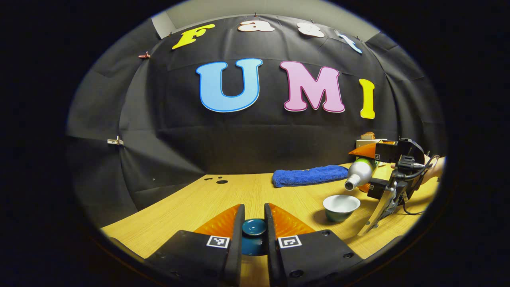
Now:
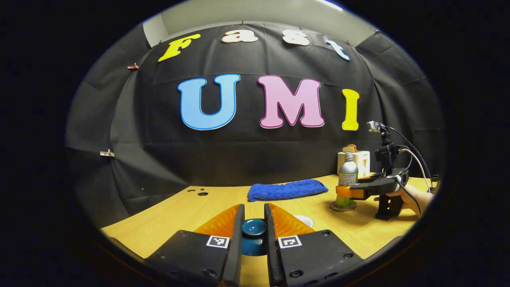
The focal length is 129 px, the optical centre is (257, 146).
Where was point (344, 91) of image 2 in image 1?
[360, 80]
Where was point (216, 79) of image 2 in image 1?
[237, 63]
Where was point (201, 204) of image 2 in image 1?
[220, 193]
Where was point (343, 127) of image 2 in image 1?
[361, 115]
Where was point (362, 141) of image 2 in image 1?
[379, 130]
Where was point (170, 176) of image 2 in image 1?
[185, 164]
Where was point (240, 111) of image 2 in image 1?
[263, 94]
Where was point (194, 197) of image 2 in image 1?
[212, 186]
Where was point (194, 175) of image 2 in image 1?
[212, 162]
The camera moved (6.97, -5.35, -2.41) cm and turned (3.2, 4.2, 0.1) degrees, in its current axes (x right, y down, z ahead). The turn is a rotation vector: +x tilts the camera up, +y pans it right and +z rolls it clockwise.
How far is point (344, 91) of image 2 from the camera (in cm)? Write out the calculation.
Same point in image 1: (360, 80)
Lens distortion: too large to triangulate
Depth ≈ 60.9 cm
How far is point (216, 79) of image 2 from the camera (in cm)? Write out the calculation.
Same point in image 1: (237, 63)
Lens distortion: too large to triangulate
Depth ≈ 54.1 cm
